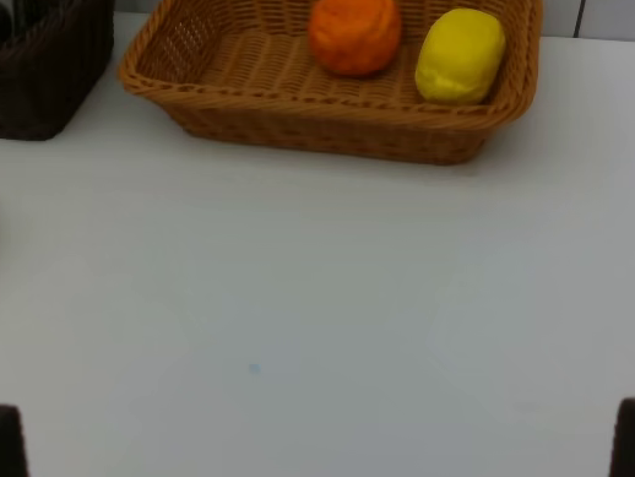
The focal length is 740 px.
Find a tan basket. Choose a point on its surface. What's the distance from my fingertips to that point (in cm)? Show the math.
Where the fingertips would meet: at (327, 441), depth ~ 12.0 cm
Tan basket: at (222, 57), depth ~ 64.6 cm
Forward = object depth - fingertip depth = 64.6 - 12.0 = 52.6 cm
Right of the fingertips ~ -7.1 cm
Down from the fingertips ~ -20.0 cm
Total distance = sqrt(forward**2 + right**2 + down**2) = sqrt(52.6**2 + (-7.1)**2 + (-20.0)**2) = 56.7 cm
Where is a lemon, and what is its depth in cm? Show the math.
Position in the image: (462, 50)
Opposite edges: (422, 45), (497, 70)
Apparent size = sqrt((497 - 422)**2 + (70 - 45)**2) = 79 px
True size ~ 5.7 cm
Distance = focal length * true size / apparent size = 740 * 5.7 / 79 = 53.4 cm
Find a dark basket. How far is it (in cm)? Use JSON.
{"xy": [21, 87], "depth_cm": 54.2}
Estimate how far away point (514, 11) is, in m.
0.586
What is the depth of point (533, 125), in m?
0.570
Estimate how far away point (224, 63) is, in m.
0.639
